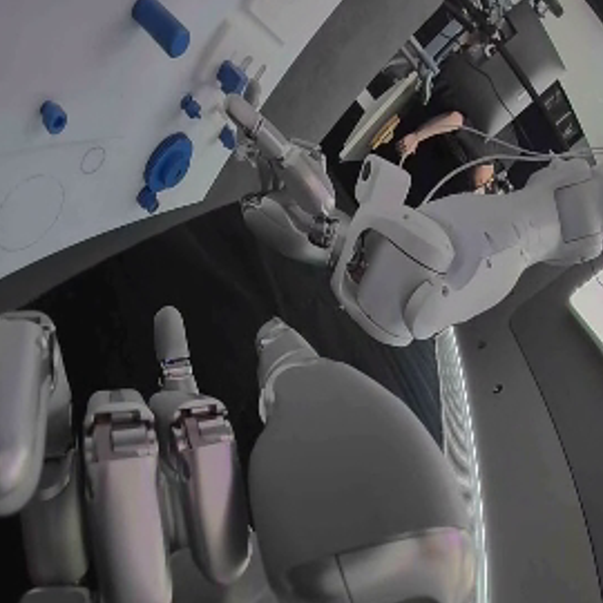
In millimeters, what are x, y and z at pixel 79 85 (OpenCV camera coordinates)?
(-124, -110, 133)

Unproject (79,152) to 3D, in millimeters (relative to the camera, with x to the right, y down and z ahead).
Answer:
(-162, -98, 180)

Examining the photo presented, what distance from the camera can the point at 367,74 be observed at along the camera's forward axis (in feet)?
2.169

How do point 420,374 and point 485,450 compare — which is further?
point 420,374

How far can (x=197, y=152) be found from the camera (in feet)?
1.130

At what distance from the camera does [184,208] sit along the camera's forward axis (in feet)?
1.450

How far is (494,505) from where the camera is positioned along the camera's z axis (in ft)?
4.531

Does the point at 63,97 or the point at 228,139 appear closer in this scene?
the point at 63,97

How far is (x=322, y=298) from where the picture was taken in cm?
145.9

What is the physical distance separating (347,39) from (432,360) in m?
2.612

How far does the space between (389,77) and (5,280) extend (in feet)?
6.919

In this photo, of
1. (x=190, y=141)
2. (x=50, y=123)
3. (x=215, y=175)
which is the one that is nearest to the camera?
(x=50, y=123)

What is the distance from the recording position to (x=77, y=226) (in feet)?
0.759

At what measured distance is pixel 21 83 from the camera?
0.097 m

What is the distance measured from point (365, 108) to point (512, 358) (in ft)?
6.146

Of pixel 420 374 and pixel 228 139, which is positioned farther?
pixel 420 374

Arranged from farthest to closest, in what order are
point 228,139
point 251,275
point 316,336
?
point 316,336
point 251,275
point 228,139

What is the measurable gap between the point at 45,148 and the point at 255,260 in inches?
39.65

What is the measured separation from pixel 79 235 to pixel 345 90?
601mm

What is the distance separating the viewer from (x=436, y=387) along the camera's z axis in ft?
7.981

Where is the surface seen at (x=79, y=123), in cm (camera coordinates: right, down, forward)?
(-13.9, -10.1, 15.2)

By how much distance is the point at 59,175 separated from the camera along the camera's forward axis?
17.5 cm

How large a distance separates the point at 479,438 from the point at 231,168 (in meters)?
2.093
